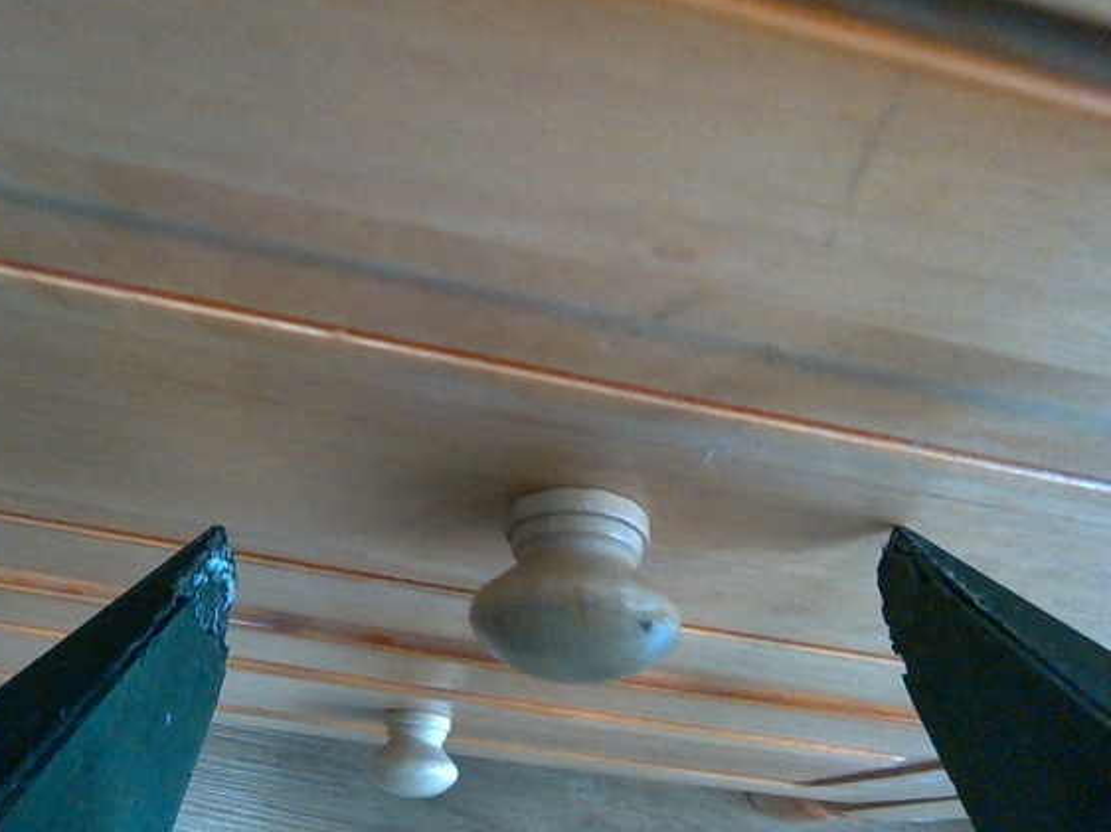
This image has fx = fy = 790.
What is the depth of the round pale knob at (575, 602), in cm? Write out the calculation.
Real size ≈ 2.3 cm
Endpoints: (575, 489), (575, 680)
Apparent size = 680 − 489 = 191 px
Depth = focal length × real size / apparent size = 790 × 2.3 / 191 = 9.5 cm
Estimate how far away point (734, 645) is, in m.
0.144
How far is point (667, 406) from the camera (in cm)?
8.0
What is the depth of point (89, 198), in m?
0.064
